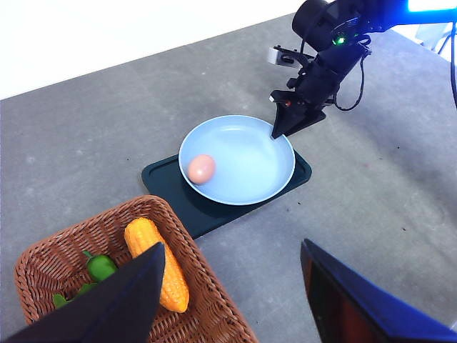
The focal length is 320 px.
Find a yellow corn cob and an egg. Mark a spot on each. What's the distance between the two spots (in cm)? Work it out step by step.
Yellow corn cob: at (141, 234), depth ≈ 42.7 cm
Egg: at (202, 167), depth ≈ 53.6 cm
Difference across the image ≈ 11.2 cm
Depth difference = 53.6 - 42.7 = 10.9 cm
Straight-line distance = √(difference across the image² + depth difference²) = √(11.2² + 10.9²) = 15.6 cm
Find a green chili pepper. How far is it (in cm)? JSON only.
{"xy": [101, 266], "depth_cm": 41.3}
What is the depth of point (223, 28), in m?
0.901
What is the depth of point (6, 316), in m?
0.412
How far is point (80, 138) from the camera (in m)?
0.623
